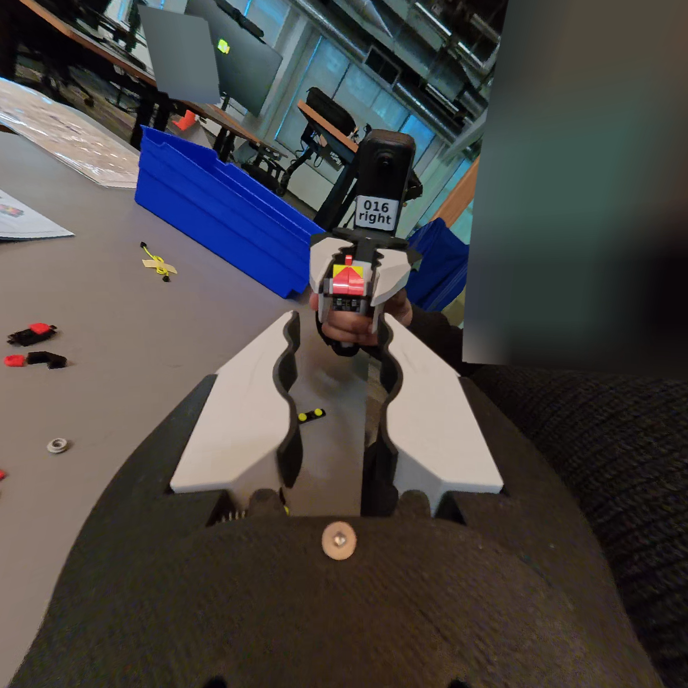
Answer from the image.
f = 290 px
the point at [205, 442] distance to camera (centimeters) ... 7
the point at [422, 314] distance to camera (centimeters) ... 38
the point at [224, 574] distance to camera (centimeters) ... 5
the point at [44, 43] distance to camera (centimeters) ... 162
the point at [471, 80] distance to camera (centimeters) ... 360
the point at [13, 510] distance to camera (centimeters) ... 13
